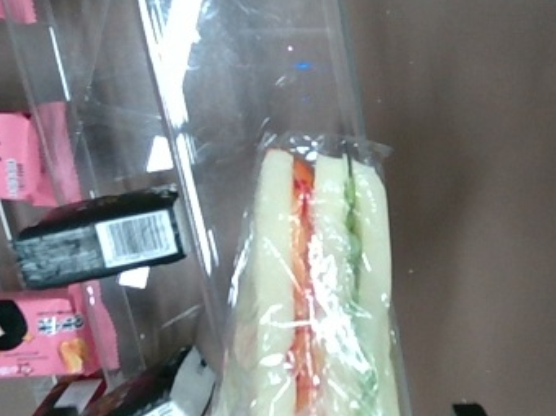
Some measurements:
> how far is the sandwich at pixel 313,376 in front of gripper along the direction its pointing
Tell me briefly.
To be level with the sandwich at pixel 313,376, the gripper must still advance 41 mm.
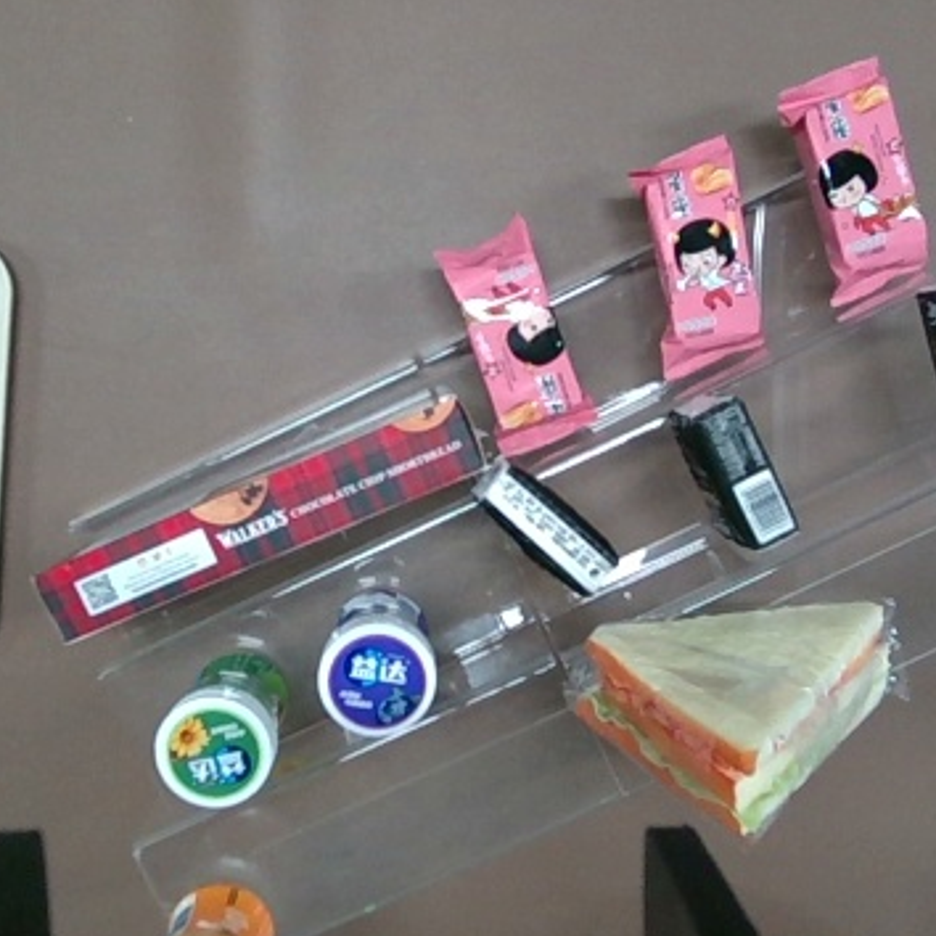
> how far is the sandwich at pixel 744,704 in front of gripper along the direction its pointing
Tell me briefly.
To be level with the sandwich at pixel 744,704, the gripper must still advance 248 mm.
